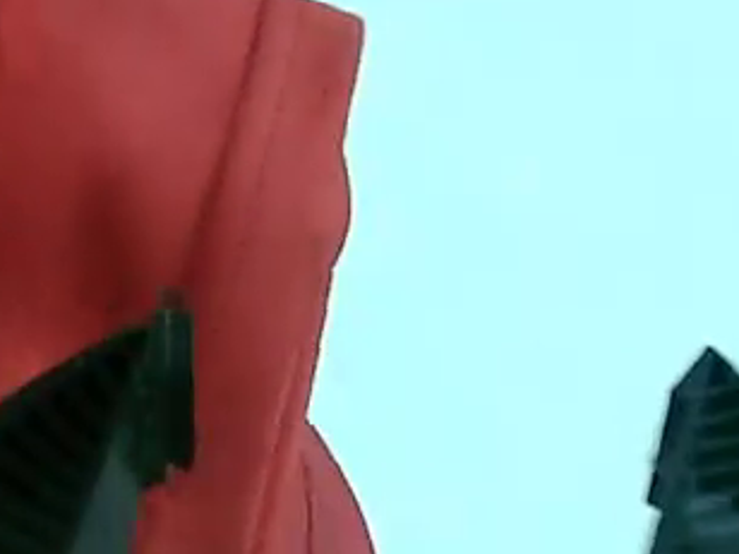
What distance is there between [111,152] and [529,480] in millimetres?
151

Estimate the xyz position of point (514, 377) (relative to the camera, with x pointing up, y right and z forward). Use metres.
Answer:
(-0.024, 0.035, 0.274)

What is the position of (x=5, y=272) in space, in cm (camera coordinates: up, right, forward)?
(0.1, -5.7, 16.6)

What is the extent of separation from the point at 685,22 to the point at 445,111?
8.6 centimetres

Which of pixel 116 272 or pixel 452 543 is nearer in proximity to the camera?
pixel 116 272

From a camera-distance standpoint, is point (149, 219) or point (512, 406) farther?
point (512, 406)

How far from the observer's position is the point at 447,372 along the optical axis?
0.264m

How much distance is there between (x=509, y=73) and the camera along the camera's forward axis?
0.894 ft

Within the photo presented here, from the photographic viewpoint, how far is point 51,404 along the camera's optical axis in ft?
0.363

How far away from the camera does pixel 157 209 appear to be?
0.168 meters

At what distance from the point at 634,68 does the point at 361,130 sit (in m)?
0.086

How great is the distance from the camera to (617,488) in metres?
0.289

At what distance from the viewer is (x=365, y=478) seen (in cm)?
25.4

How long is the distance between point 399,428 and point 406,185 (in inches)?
2.24

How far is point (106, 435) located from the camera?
0.108 metres

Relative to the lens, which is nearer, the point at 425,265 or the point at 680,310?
the point at 425,265

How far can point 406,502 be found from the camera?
0.845ft

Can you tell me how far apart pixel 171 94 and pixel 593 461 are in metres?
0.163

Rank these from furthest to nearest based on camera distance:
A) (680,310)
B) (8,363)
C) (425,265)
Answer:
(680,310), (425,265), (8,363)

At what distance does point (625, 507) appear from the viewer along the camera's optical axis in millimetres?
290

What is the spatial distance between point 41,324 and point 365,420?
4.10 inches

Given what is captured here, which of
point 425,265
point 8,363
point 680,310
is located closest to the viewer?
point 8,363

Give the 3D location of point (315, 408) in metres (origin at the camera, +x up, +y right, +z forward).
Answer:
(-0.030, -0.012, 0.249)
